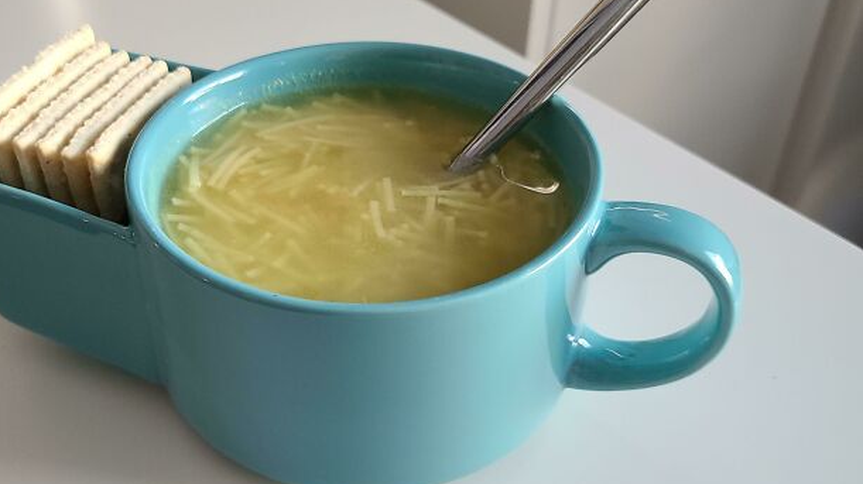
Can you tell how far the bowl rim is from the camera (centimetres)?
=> 34.9 centimetres
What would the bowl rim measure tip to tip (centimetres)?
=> 11.2 centimetres
